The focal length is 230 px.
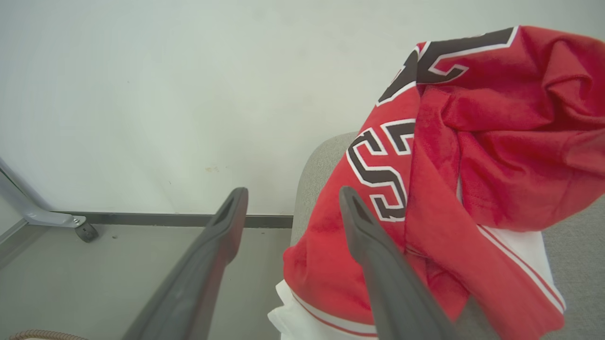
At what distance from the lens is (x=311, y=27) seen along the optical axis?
0.375 metres

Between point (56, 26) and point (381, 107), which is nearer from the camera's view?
point (381, 107)

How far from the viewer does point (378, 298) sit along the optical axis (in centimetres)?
7.1

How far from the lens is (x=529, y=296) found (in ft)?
0.389

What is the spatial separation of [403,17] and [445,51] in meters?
0.282

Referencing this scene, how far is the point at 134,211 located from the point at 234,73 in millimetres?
560

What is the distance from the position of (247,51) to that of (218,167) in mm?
278

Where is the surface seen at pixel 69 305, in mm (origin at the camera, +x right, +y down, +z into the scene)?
(-581, 292, 533)

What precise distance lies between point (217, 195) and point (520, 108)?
620 mm

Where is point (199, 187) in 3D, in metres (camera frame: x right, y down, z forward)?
(-0.280, -0.001, 0.618)

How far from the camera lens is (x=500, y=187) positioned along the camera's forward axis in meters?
0.140

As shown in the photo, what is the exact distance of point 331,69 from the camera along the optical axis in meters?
0.413

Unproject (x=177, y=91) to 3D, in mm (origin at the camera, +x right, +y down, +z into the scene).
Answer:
(-257, -194, 461)

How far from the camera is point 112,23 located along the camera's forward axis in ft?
1.282

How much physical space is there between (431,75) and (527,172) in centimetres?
8.5

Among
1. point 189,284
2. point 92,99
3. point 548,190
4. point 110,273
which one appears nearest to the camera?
point 189,284

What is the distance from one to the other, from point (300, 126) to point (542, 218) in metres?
0.412

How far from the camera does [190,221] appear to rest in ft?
2.304

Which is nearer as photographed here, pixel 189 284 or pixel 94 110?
pixel 189 284

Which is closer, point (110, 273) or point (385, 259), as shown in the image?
point (385, 259)

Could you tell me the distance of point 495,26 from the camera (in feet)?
1.140

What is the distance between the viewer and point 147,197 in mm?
660

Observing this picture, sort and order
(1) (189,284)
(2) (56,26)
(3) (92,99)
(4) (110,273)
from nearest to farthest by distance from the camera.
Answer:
(1) (189,284) → (2) (56,26) → (3) (92,99) → (4) (110,273)
